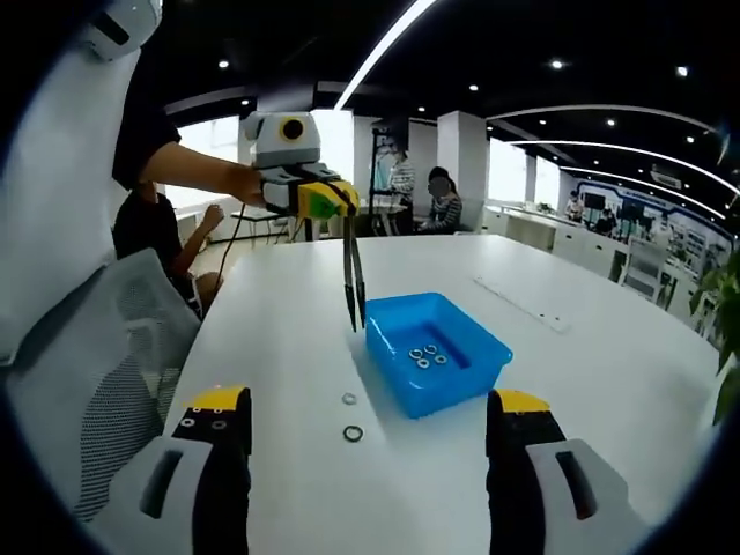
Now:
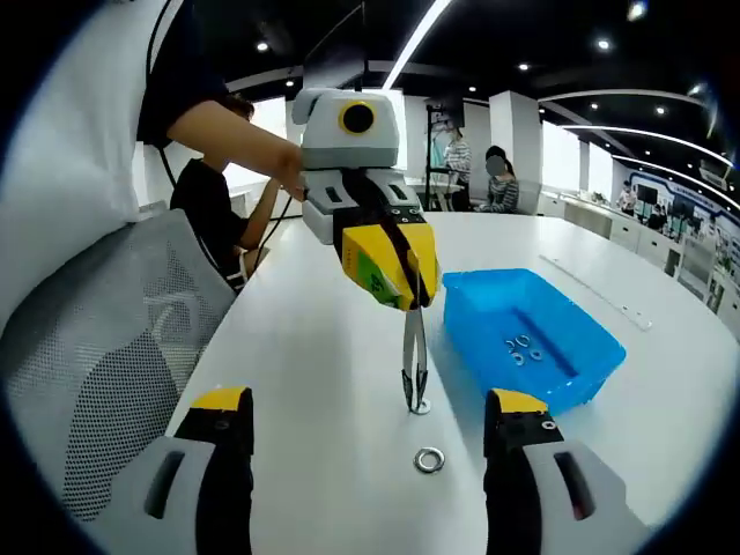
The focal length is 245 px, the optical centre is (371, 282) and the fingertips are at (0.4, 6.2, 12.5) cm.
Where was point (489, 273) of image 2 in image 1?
[401, 298]
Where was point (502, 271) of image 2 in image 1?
[413, 295]
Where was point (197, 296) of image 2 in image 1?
[157, 322]
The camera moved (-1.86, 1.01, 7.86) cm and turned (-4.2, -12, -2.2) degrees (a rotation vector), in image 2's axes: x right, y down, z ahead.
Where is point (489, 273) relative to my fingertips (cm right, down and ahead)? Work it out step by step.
In image 1: (401, 298)
Lens distortion: too large to triangulate
Estimated depth ~ 24.5 cm
Right of the camera ~ 12.9 cm
Down from the camera ~ -1.0 cm
Offset = (right, down, depth) - fingertips = (12.9, -1.0, 24.5) - (0.4, 6.2, 12.5) = (12.5, -7.2, 12.0) cm
Would closing now pinch that exact spot? no
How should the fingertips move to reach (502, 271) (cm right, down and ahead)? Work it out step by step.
In image 1: (413, 295)
Lens distortion: too large to triangulate
Estimated depth ~ 24.6 cm
Right of the camera ~ 14.7 cm
Down from the camera ~ -1.3 cm
Offset = (right, down, depth) - fingertips = (14.7, -1.3, 24.6) - (0.4, 6.2, 12.5) = (14.3, -7.5, 12.1) cm
Would closing now pinch that exact spot? no
